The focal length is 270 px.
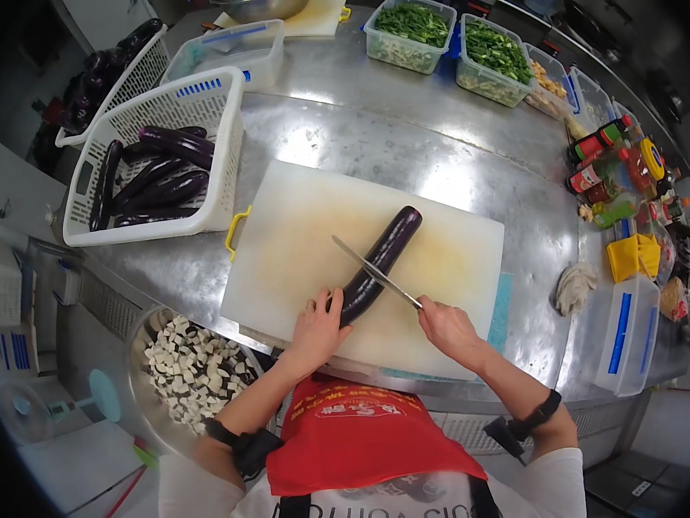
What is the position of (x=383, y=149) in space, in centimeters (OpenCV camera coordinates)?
(8.7, -24.9, 56.5)

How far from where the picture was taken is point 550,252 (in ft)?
1.757

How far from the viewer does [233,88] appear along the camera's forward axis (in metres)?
0.398

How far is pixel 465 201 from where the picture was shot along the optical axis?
0.548 meters

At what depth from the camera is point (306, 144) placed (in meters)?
0.570

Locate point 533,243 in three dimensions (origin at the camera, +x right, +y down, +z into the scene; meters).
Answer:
(0.467, -0.033, 0.537)

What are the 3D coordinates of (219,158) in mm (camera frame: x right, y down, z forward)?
(-208, -160, 376)

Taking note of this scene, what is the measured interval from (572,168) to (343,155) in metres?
0.737

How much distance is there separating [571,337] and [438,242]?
50.0 centimetres

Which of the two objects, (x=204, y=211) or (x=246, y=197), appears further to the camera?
(x=246, y=197)

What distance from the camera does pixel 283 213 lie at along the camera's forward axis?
50.6cm

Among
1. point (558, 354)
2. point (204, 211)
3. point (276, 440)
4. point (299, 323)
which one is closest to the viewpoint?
point (276, 440)

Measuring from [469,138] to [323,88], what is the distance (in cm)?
40.9

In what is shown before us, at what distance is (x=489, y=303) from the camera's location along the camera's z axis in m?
0.492

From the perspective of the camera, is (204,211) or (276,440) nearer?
(276,440)

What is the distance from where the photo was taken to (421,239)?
505 millimetres

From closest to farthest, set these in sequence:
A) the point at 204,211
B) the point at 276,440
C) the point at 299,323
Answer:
the point at 276,440, the point at 204,211, the point at 299,323

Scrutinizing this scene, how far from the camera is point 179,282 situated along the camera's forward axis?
0.526 m

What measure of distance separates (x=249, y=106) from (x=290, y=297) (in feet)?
1.696

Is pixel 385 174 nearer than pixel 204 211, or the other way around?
pixel 204 211

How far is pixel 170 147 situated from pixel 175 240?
23.9 cm

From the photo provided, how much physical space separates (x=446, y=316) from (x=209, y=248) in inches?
19.17

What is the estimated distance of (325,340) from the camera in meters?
0.394
